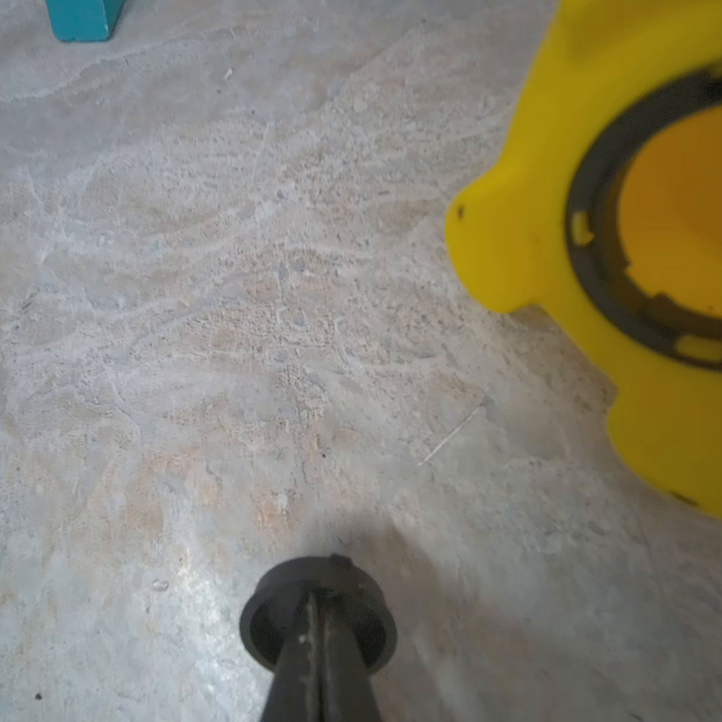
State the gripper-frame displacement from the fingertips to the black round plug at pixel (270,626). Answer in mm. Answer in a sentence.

The fingertips will meet the black round plug at pixel (270,626) after a gripper-frame move of 11 mm left, 2 mm down and 1 mm back.

